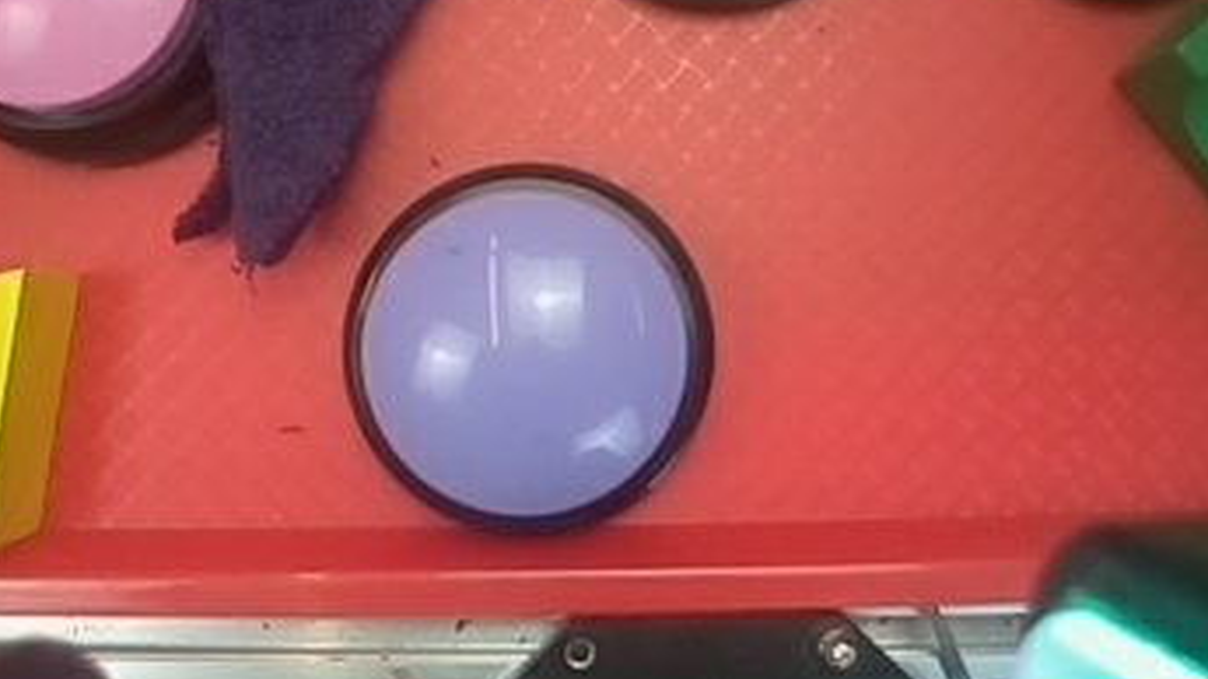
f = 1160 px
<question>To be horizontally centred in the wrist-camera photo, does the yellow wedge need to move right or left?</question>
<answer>Right</answer>
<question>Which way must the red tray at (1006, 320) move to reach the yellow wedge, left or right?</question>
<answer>Left</answer>
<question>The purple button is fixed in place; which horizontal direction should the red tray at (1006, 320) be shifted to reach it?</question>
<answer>Left</answer>
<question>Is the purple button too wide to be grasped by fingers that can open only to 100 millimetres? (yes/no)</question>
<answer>No</answer>
